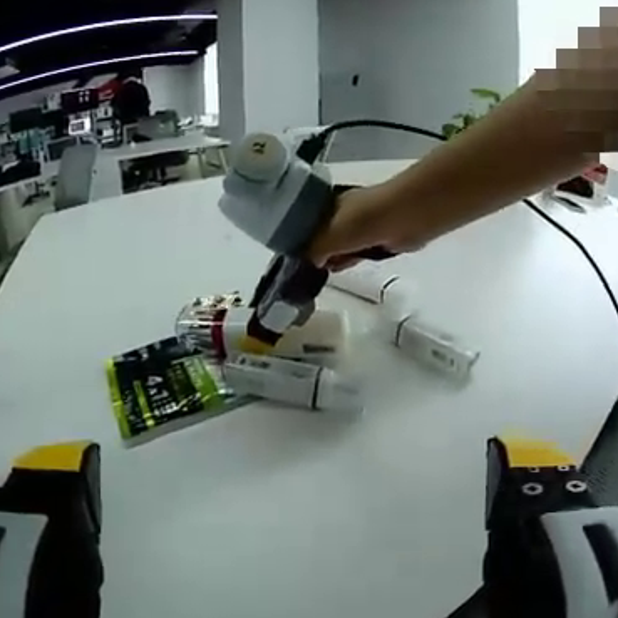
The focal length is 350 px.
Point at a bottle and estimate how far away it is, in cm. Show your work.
Position in the image: (260, 375)
Endpoints: (223, 367), (360, 398)
Apparent span = sqrt((360 - 223)**2 + (398 - 367)**2) = 140 px
Physical span ~ 11.8 cm
Depth = focal length * physical span / apparent span = 350 * 11.8 / 140 = 29.5 cm
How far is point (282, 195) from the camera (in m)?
0.236
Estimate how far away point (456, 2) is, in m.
1.990
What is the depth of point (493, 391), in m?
0.288
